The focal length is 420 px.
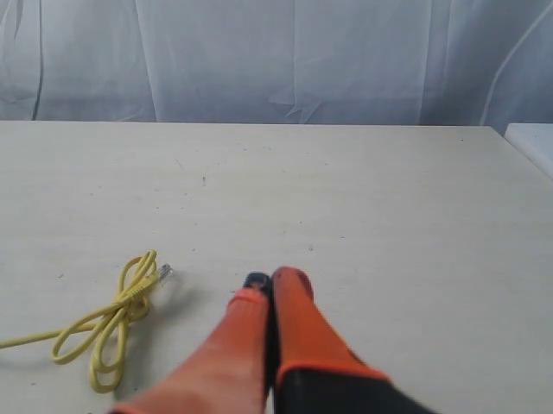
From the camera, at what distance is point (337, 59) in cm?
70.7

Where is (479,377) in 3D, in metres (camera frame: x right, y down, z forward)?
(0.145, 0.135, 0.306)

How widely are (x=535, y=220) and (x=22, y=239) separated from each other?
540mm

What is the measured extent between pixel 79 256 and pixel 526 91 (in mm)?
731

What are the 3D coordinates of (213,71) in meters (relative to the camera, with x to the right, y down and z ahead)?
(-0.106, -0.202, 0.732)

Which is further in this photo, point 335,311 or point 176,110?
point 176,110

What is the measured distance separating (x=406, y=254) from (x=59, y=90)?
0.666 m

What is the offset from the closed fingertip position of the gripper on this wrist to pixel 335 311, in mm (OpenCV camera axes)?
(51, 71, 235)

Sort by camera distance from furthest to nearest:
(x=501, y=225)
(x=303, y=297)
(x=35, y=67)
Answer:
(x=35, y=67) > (x=501, y=225) > (x=303, y=297)

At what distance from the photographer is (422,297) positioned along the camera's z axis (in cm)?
37.1

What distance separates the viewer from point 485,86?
0.729 m

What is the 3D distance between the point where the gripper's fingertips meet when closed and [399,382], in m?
0.227

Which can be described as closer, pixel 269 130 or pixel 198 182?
pixel 198 182

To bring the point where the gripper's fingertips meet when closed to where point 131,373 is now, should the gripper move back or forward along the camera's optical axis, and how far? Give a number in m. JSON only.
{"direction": "forward", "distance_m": 0.183}

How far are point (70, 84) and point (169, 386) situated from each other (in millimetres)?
805

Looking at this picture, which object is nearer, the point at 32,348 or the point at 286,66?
the point at 32,348

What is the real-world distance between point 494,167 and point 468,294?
26.6 centimetres

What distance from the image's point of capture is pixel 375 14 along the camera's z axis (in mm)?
665

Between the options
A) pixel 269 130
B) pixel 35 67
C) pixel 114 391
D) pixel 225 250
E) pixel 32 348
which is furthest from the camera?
pixel 35 67

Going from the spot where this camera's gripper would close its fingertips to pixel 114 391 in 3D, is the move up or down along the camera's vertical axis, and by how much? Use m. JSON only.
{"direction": "down", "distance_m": 0.105}

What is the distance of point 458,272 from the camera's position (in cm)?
39.8

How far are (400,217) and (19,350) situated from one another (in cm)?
37.3

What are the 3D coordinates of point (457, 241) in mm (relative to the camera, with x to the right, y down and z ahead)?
(186, 54, 438)

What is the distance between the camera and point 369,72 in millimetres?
716

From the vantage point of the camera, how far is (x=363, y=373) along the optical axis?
0.071 meters

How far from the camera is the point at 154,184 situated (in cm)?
52.6

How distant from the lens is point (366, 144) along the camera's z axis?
0.633m
